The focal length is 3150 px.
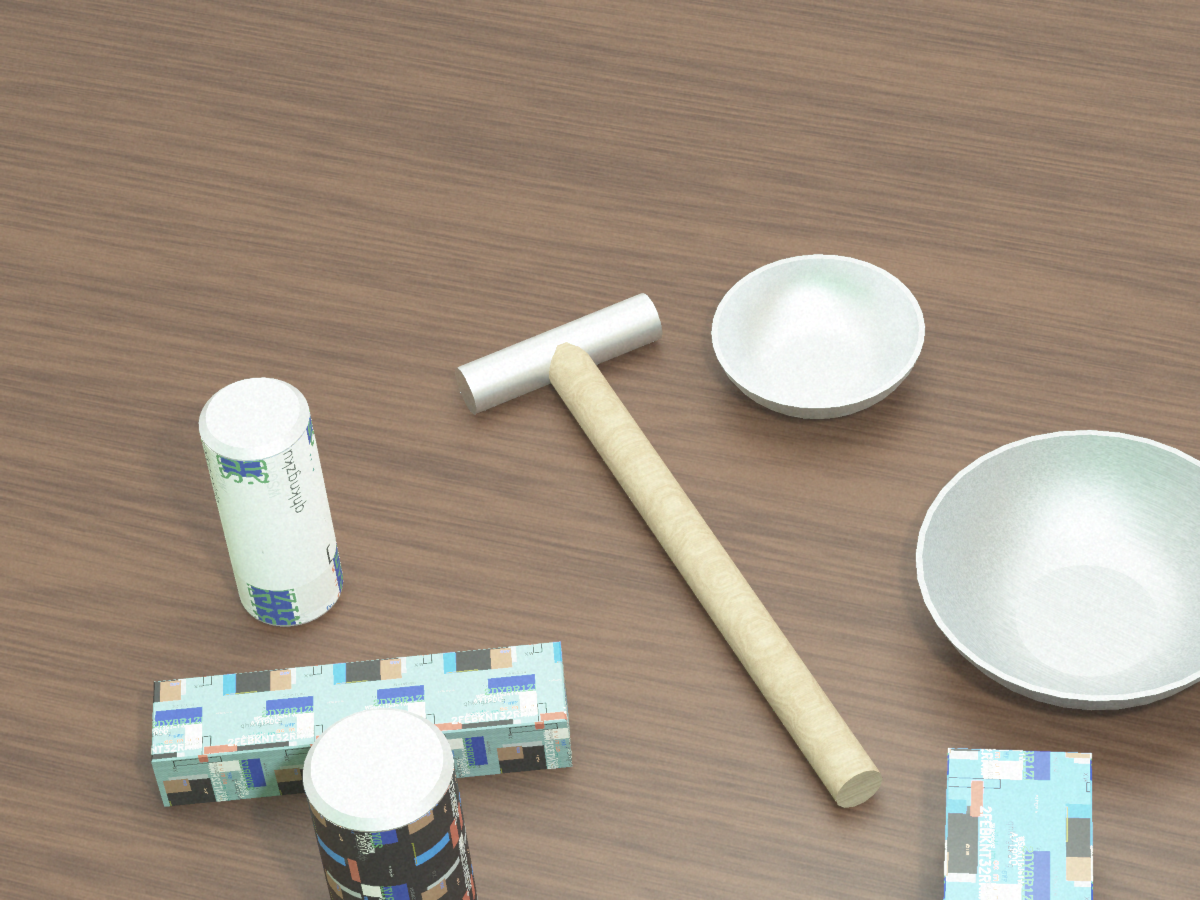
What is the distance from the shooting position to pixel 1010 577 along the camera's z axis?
1.566 m

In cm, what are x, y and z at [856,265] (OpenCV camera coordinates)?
(13.7, -9.8, 168.1)

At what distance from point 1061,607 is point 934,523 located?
7.7 cm

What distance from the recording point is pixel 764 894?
1.458m

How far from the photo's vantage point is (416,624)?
5.180 ft

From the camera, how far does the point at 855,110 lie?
1.809 metres

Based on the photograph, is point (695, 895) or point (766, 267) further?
point (766, 267)

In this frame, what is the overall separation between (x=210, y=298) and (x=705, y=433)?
0.970ft

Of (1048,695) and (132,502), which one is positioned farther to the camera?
(132,502)

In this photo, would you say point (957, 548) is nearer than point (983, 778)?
No

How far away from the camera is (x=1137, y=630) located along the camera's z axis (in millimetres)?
1540

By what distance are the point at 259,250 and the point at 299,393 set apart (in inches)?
10.79

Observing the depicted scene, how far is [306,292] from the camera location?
1.741 meters

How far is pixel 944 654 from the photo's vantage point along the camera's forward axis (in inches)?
60.77

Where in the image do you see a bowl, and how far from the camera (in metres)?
(1071,568), 1.569 metres

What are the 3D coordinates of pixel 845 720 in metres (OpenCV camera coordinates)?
(0.118, 0.131, 1.521)

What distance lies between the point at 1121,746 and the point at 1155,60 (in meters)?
0.492

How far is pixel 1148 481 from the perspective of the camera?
5.139ft
